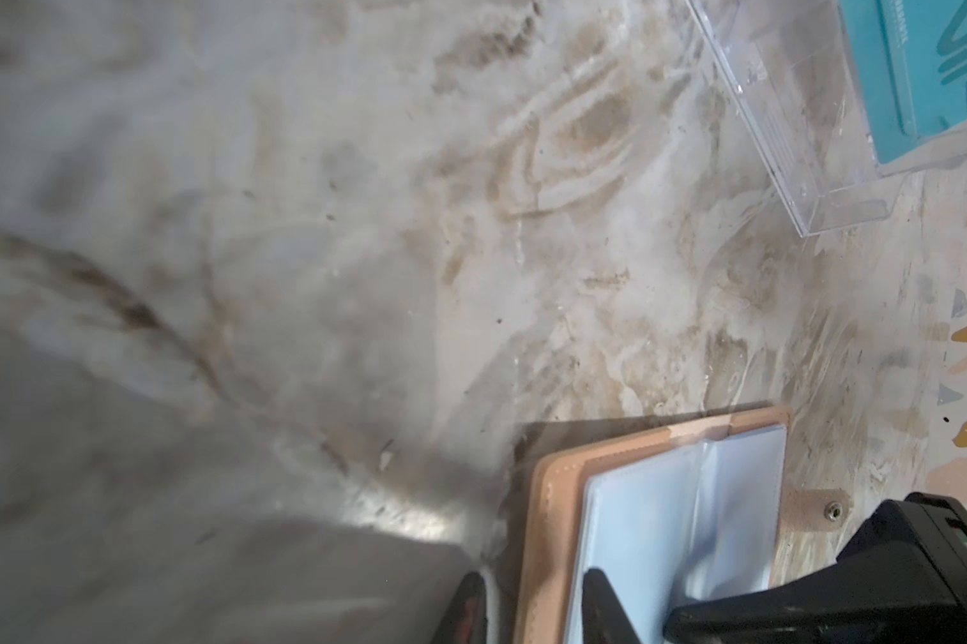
Per the end effector's camera, does it need to go up or down to point at the teal credit card at column 957, row 22? Up.
Relative to my fingertips, how far to the side is the teal credit card at column 957, row 22? [centimeters] 13.7 cm right.
how much further does the gripper need to advance to be level with the teal credit card at column 957, row 22
[centimeters] 10.5 cm.
